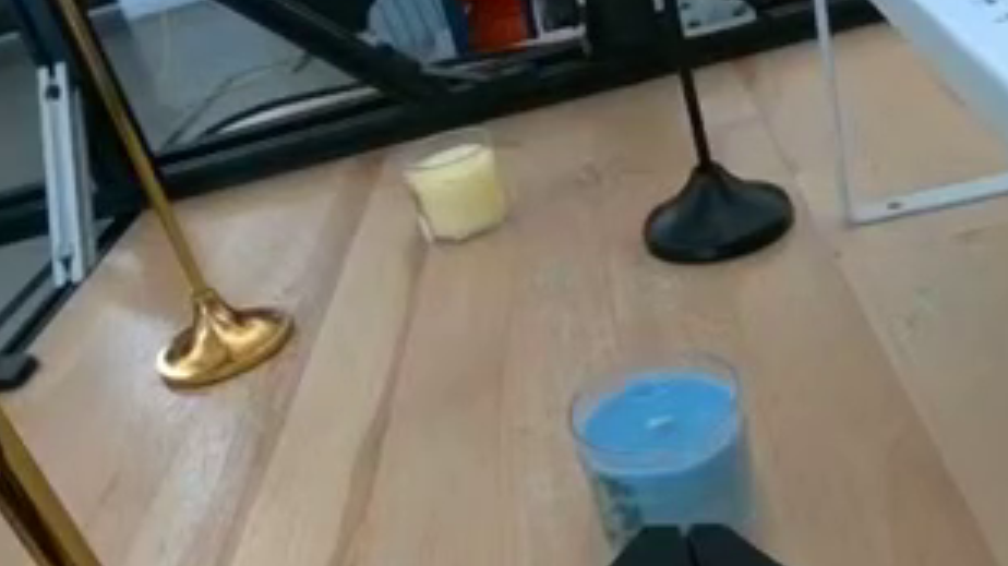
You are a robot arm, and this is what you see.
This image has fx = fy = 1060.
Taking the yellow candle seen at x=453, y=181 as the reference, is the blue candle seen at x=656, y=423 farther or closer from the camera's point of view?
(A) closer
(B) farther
(A) closer
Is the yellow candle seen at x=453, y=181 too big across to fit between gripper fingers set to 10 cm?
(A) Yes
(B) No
(B) No
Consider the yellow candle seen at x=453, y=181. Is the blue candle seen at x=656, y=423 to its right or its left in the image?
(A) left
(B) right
(B) right
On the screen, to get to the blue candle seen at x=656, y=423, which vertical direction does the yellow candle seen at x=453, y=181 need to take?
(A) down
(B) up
(A) down
